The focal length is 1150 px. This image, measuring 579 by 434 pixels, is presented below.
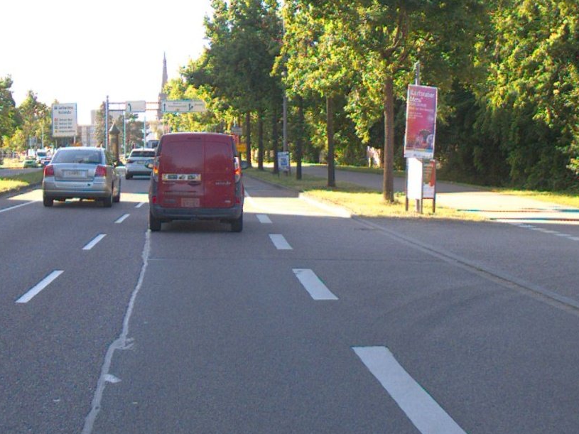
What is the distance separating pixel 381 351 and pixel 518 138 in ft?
113

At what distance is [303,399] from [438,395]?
0.88 m

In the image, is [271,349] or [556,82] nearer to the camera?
[271,349]

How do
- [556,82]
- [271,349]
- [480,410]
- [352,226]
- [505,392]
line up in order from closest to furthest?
[480,410] < [505,392] < [271,349] < [352,226] < [556,82]

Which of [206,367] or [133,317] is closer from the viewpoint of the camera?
[206,367]

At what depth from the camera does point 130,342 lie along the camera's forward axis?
8.99 m

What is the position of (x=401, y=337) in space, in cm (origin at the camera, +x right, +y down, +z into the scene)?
(92, 94, 962)

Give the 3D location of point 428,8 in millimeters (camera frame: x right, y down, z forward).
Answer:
(3200, -4584, 26414)

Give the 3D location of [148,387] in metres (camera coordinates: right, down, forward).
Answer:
(-0.92, 1.05, 7.46)

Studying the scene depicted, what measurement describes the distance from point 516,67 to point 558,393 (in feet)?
115

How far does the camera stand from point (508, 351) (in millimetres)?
9148

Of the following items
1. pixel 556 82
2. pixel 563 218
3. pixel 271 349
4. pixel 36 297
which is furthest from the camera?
pixel 556 82

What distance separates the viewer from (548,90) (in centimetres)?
4080

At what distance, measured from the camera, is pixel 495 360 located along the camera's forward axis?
876cm

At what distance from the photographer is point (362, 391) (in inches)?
296

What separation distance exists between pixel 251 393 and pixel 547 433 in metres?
1.83

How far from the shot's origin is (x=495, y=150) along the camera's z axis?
159 feet

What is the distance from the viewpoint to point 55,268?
1442 centimetres

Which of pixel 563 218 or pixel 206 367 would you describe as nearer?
pixel 206 367

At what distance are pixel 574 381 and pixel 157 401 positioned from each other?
9.37ft

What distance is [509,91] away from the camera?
4115 cm

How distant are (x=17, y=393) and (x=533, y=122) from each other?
3567 centimetres

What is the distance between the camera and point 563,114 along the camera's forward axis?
41734mm
